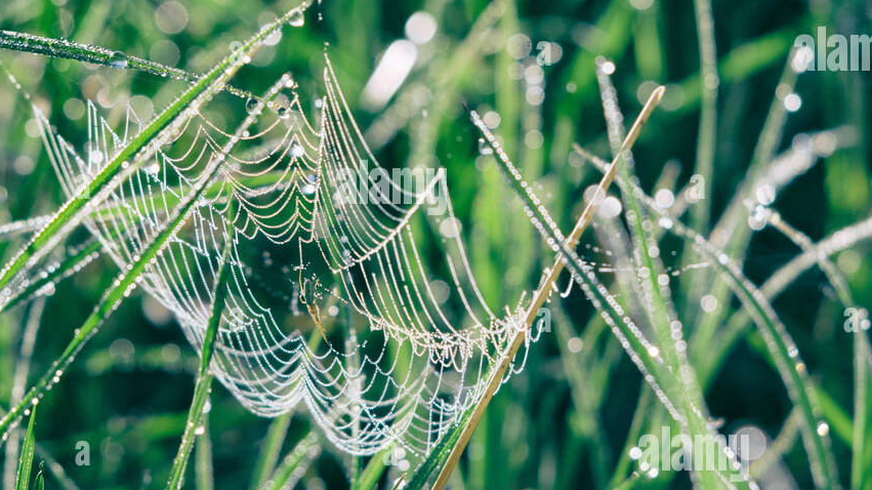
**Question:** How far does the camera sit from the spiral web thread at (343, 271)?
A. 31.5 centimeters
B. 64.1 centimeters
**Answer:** A.

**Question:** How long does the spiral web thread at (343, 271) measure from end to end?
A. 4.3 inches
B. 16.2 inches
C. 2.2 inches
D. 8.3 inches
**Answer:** A.

